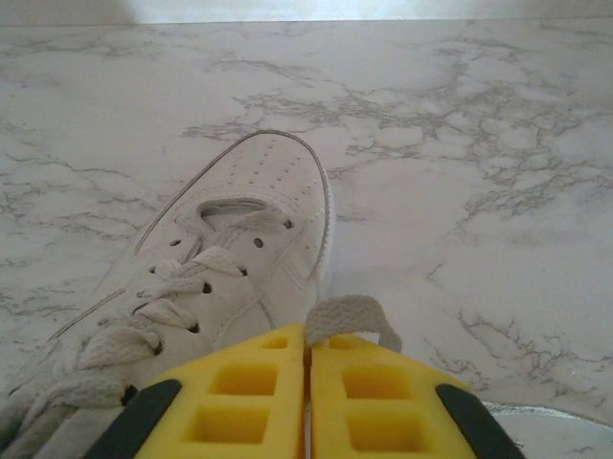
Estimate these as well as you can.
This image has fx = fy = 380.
Input: Should the hand be moved left or right to match up with the white shoe seen at (239, 239)?
Output: left
Input: Looking down the gripper's axis, how far ahead of the tips is the white shoe seen at (239, 239) (metres)? Number only.
Output: 0.038
